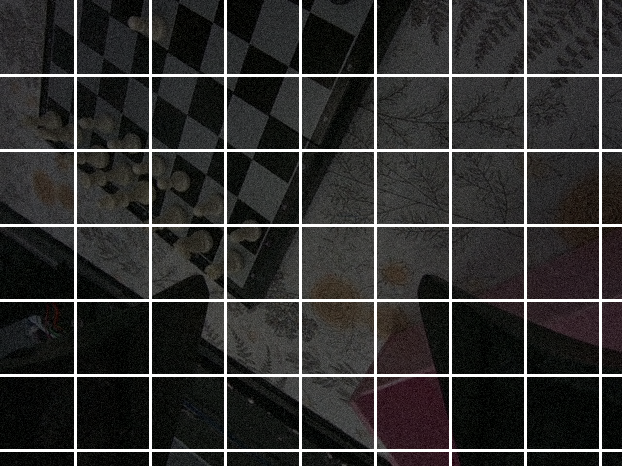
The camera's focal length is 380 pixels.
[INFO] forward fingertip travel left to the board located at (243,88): 6.0 in
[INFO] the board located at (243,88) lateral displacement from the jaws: 1.7 in to the left
